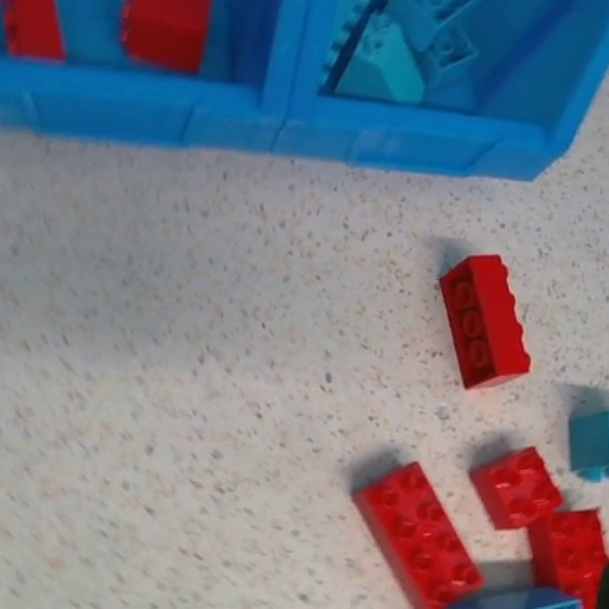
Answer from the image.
When the light-blue studded plastic brick at pixel column 383, row 71 and the red lego at pixel column 435, row 571 are compared by distance to the camera, the closer is the red lego.
A grasp on the red lego at pixel column 435, row 571 requires a jaw opening of about 0.033 meters.
The maximum extent of the red lego at pixel column 435, row 571 is roughly 0.063 meters.
